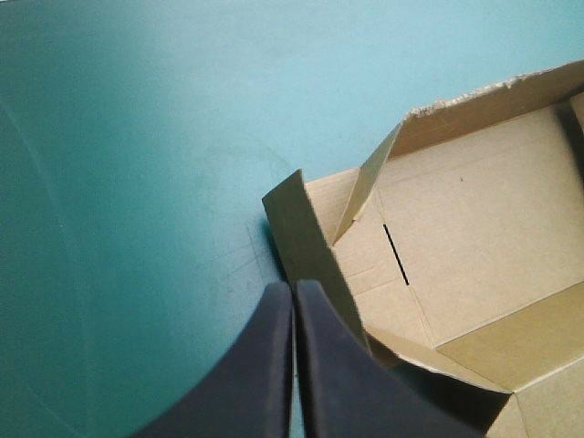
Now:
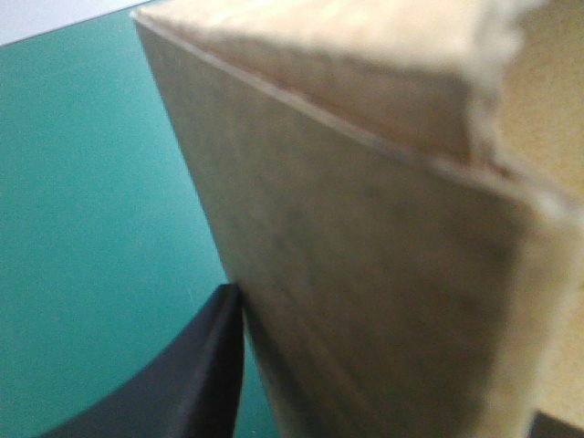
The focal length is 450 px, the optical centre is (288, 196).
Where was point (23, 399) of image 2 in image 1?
[93, 304]
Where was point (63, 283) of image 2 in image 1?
[140, 207]
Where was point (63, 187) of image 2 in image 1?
[145, 127]
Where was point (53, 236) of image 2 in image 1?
[133, 167]
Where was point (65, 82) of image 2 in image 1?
[151, 40]
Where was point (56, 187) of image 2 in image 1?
[138, 126]
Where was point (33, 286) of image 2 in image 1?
[111, 206]
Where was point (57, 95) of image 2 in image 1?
[143, 50]
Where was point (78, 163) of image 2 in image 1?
[160, 109]
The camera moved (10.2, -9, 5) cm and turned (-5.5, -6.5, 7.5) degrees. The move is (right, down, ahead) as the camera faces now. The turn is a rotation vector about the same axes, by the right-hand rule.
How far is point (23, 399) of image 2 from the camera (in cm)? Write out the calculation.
Match in image 1: (93, 304)
Lens distortion: small
Corrected for the turn = (93, 304) rotated by (5.5, 6.5, -7.5) degrees = (166, 276)
Shift in x = 166 − 23 = 143 px
Pixels from centre = 166 − 288 = -122 px
Depth = (focal length × move right − pixels from centre × move ahead) ÷ shift = (450 × 10.2 − (-122) × 5) ÷ 143 = (4590 − (-610)) ÷ 143 = 5200 ÷ 143 = 36.4 cm
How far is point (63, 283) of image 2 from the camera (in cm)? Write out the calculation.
Match in image 1: (140, 207)
Lens distortion: small
Corrected for the turn = (140, 207) rotated by (5.5, 6.5, -7.5) degrees = (194, 180)
Shift in x = 194 − 63 = 131 px
Pixels from centre = 194 − 288 = -94 px
Depth = (focal length × move right − pixels from centre × move ahead) ÷ shift = (450 × 10.2 − (-94) × 5) ÷ 131 = (4590 − (-470)) ÷ 131 = 5060 ÷ 131 = 38.6 cm
